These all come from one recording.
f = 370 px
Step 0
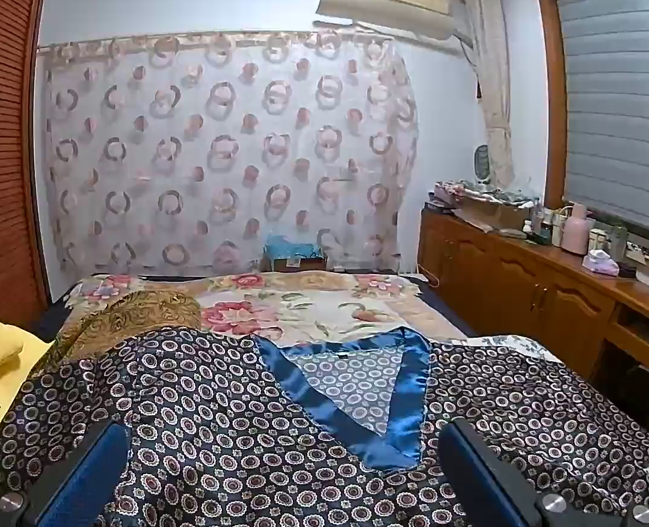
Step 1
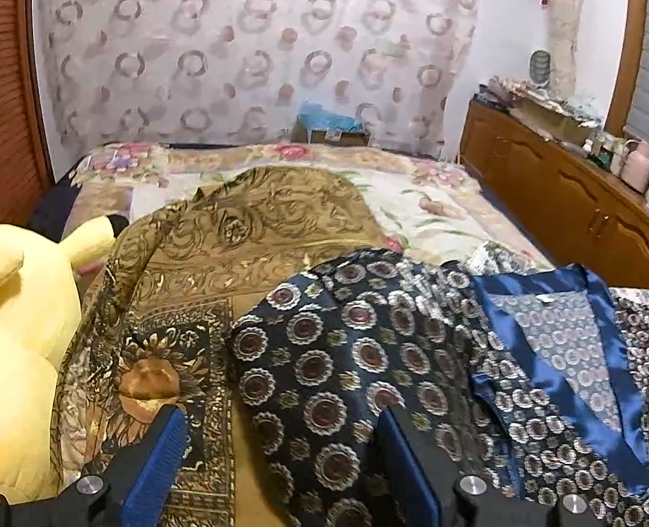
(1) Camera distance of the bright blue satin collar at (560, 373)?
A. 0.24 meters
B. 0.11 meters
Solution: A
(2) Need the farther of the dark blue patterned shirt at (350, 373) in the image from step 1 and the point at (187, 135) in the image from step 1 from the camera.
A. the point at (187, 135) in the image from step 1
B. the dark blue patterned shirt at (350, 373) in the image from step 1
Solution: A
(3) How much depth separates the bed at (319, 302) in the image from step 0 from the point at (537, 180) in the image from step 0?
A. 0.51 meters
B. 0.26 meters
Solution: A
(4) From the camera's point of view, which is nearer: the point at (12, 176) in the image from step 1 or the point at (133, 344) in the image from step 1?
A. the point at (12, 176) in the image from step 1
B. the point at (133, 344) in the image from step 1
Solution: B
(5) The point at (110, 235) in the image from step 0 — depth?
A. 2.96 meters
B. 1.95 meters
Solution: B
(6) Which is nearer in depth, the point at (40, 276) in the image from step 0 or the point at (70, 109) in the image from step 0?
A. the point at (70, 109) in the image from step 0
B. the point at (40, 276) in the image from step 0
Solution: B
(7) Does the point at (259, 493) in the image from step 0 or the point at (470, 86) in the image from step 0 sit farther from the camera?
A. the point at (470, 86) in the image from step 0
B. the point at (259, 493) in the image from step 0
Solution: A
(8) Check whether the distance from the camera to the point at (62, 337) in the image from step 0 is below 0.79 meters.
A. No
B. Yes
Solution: B
